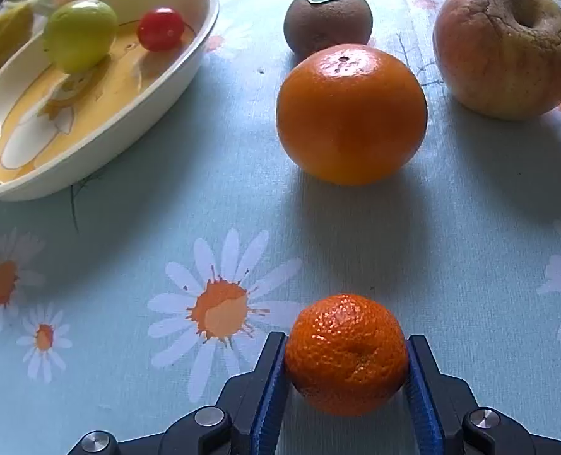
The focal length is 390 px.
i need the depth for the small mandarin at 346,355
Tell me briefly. Close to 0.096 metres.
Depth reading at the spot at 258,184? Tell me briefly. Maybe 0.168 metres.
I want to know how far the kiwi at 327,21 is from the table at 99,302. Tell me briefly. About 0.171 metres, straight-line.
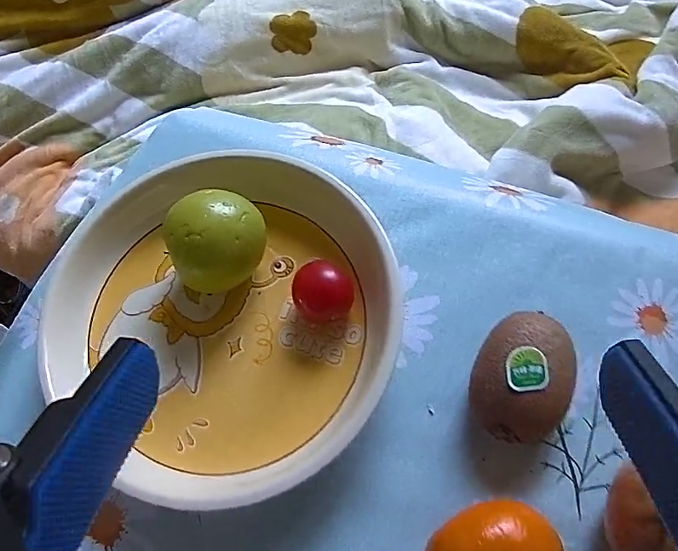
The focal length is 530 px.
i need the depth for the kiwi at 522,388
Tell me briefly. Close to 0.216 metres.
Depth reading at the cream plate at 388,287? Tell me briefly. Maybe 0.248 metres.
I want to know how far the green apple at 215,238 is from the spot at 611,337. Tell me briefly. About 0.213 metres, straight-line.
